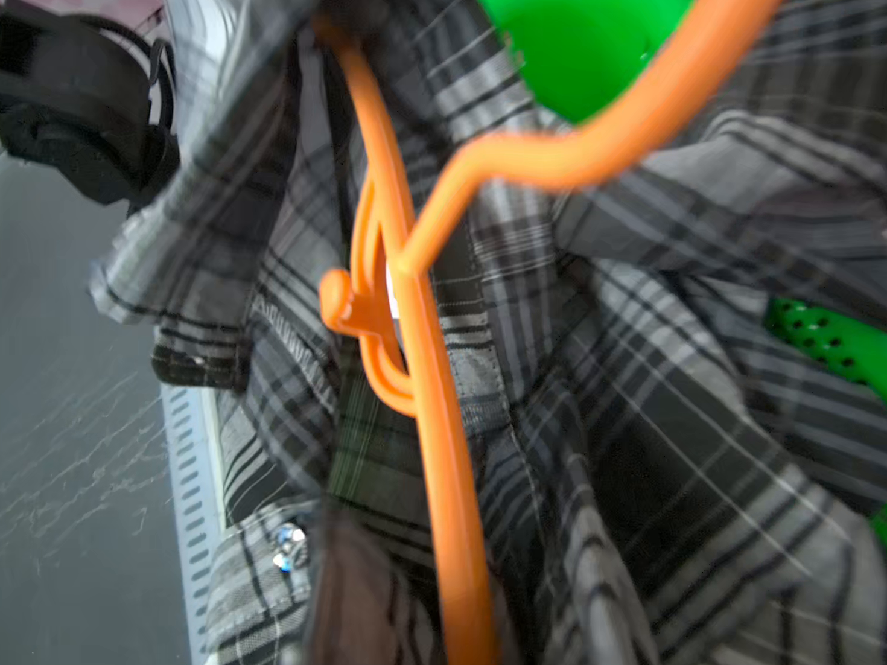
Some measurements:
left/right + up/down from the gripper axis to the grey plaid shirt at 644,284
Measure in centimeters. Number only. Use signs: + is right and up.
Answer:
+4, +5
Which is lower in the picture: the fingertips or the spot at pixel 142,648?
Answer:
the spot at pixel 142,648
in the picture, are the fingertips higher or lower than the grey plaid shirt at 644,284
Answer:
lower
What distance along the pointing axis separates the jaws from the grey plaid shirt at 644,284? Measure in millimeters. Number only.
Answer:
43
